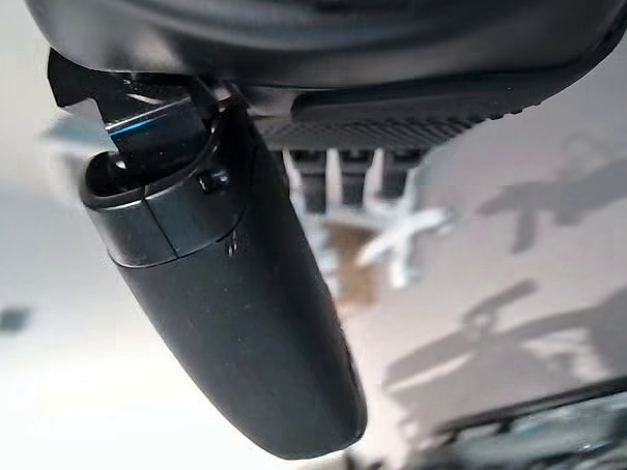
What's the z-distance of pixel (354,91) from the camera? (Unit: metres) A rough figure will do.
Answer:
approx. 0.06 m
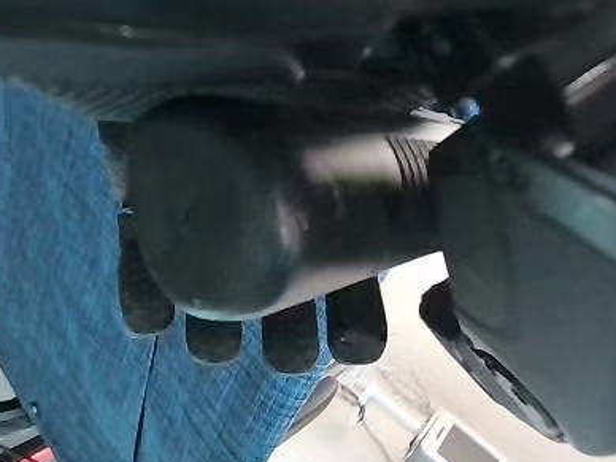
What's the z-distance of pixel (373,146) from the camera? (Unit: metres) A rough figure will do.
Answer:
approx. 0.08 m
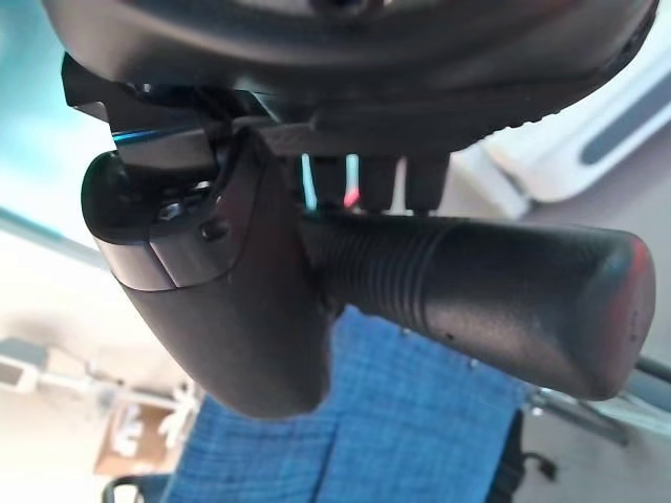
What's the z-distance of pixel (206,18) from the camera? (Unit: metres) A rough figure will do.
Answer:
approx. 0.04 m
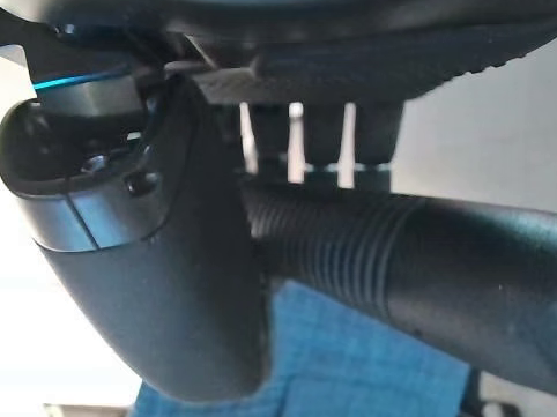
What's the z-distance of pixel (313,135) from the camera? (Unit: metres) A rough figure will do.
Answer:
approx. 0.12 m
